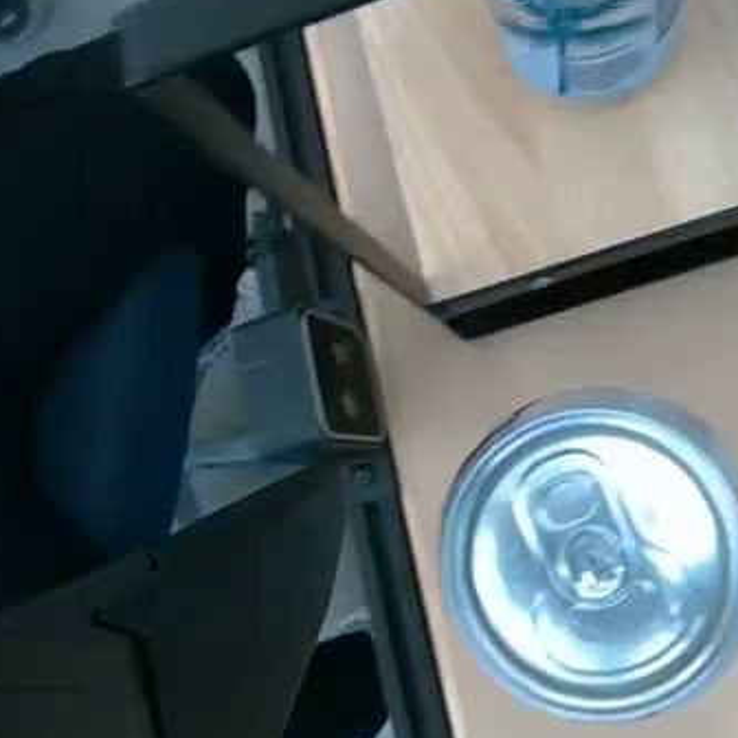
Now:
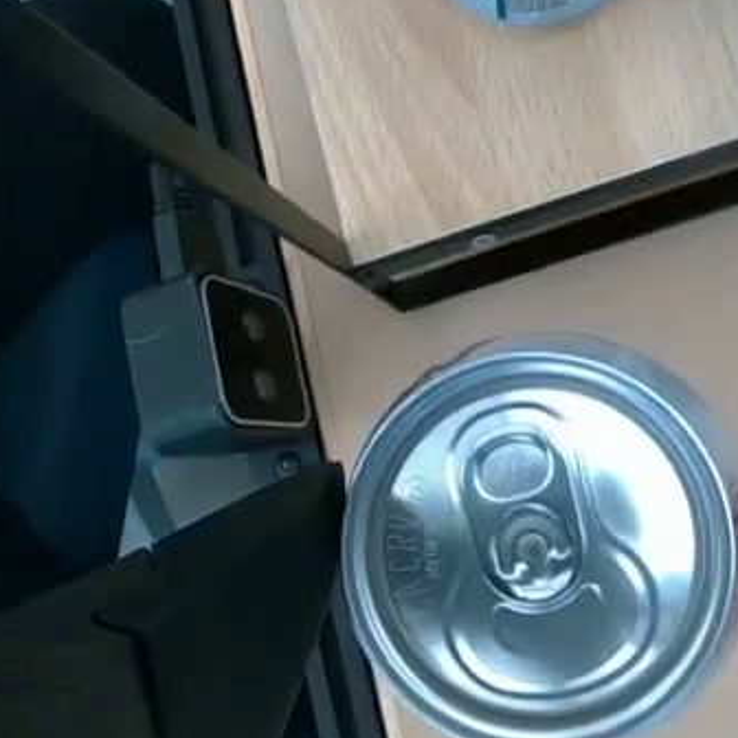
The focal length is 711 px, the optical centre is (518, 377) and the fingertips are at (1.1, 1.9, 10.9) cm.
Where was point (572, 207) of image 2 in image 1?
[618, 252]
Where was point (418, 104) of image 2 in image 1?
[488, 165]
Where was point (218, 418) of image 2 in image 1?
[317, 433]
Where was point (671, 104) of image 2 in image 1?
[707, 165]
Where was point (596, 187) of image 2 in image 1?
[640, 238]
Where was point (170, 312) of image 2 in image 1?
[274, 342]
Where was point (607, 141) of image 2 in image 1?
[651, 196]
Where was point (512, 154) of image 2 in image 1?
[569, 207]
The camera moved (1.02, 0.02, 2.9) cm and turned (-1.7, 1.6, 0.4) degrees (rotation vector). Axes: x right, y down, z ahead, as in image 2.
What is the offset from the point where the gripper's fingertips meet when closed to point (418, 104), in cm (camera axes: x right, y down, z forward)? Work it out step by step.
Same point in image 1: (488, 165)
Lens distortion: small
Corrected for the turn = (488, 165) rotated by (1.7, -1.6, -0.4) degrees = (466, 142)
Parallax in x = 466 − 418 = 48 px
Pixels from centre = 466 − 518 = -52 px
Depth = (focal length × move right − pixels from centre × move ahead) ÷ parallax = (711 × 1.02 − (-52) × 2.9) ÷ 48 = (725.22 − (-150.8)) ÷ 48 = 876.02 ÷ 48 = 18.3 cm
Right of the camera = (x − centre x) × depth ÷ focal length = (418 − 518) × 18.3 ÷ 711 = -2.6 cm
Down from the camera = (y − centre y) × depth ÷ focal length = (104 − 377) × 18.3 ÷ 711 = -7.0 cm
From the fingertips = (right, down, depth) − fingertips = (-2.6, -7.0, 18.3) − (1.1, 1.9, 10.9) = (-3.7, -8.9, 7.4) cm
If I closed now, would that point be between the fingertips? no
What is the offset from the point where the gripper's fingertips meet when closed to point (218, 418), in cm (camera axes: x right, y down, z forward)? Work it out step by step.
Same point in image 1: (317, 433)
Lens distortion: small
Corrected for the turn = (317, 433) rotated by (1.7, -1.6, -0.4) degrees = (296, 414)
Parallax in x = 296 − 218 = 78 px
Pixels from centre = 296 − 518 = -222 px
Depth = (focal length × move right − pixels from centre × move ahead) ÷ parallax = (711 × 1.02 − (-222) × 2.9) ÷ 78 = (725.22 − (-643.8)) ÷ 78 = 1369.02 ÷ 78 = 17.6 cm
Right of the camera = (x − centre x) × depth ÷ focal length = (218 − 518) × 17.6 ÷ 711 = -7.4 cm
Down from the camera = (y − centre y) × depth ÷ focal length = (418 − 377) × 17.6 ÷ 711 = 1.0 cm
From the fingertips = (right, down, depth) − fingertips = (-7.4, 1.0, 17.6) − (1.1, 1.9, 10.9) = (-8.5, -0.9, 6.7) cm
If I closed now, would that point be between the fingertips? no
